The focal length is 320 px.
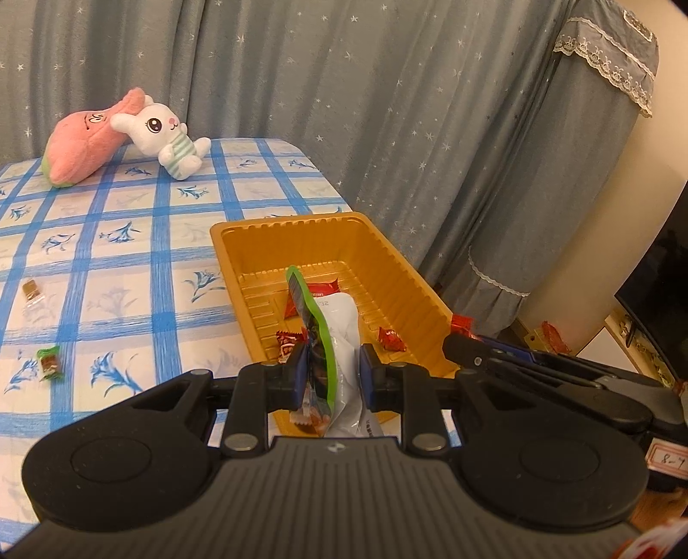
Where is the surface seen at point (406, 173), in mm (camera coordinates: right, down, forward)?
(258, -359, 1116)

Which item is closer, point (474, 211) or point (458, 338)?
point (458, 338)

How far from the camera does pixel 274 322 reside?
347mm

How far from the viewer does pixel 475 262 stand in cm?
128.5

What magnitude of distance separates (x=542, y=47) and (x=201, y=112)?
1.211 meters

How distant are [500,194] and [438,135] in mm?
365

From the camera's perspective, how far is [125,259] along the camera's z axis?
0.351m

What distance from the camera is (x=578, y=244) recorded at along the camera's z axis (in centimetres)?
112.8

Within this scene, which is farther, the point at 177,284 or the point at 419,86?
the point at 419,86

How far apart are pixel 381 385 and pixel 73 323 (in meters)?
0.345

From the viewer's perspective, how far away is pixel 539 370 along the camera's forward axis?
0.423 ft

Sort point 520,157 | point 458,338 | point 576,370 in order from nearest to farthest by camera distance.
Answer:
point 576,370
point 458,338
point 520,157

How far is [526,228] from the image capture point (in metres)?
1.054

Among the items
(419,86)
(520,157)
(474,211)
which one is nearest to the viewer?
(419,86)

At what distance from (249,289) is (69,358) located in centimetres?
22.9

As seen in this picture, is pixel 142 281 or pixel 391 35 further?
pixel 391 35

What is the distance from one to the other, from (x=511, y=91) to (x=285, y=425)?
1.327m

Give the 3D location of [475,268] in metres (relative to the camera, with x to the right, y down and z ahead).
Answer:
(0.589, -0.018, 1.271)

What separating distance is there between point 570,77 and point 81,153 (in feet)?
4.432

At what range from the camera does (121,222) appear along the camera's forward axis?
1.304ft

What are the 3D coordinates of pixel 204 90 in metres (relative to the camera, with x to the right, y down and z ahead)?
(-0.315, -0.436, 0.634)

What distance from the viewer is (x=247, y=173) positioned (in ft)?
1.934

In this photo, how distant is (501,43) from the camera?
0.758 metres
